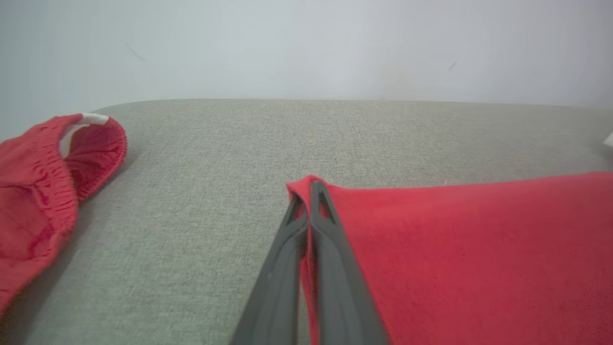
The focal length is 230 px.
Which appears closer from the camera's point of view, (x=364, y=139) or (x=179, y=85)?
(x=364, y=139)

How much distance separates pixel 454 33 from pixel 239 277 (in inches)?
19.68

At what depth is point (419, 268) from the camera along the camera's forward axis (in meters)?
0.129

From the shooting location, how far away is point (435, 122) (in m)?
0.256

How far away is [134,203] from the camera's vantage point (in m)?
0.165

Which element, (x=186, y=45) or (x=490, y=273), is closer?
(x=490, y=273)

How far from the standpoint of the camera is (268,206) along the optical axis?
0.533 ft

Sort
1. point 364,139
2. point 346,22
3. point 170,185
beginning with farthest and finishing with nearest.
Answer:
point 346,22 → point 364,139 → point 170,185

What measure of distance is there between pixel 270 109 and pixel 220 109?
0.204 ft

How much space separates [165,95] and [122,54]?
3.78 inches

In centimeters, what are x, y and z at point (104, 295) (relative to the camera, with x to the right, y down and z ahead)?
(-11.1, 6.2, 12.1)

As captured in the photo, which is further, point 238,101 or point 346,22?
point 346,22

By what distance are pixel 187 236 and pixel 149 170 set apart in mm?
84

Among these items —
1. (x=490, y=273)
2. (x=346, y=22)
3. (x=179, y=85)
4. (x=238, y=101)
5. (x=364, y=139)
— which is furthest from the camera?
(x=179, y=85)

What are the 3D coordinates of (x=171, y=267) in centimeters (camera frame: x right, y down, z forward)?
(-7.9, 4.9, 13.2)

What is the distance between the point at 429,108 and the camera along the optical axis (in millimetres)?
291

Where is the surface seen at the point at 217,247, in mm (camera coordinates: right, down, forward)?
(-55, 40, 141)

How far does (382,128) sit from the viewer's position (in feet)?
0.795

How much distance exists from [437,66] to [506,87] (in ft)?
0.524

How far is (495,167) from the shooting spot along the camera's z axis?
194 mm

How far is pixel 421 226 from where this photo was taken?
0.474 ft

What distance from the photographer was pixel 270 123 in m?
0.248

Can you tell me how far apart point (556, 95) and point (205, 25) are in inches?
27.69
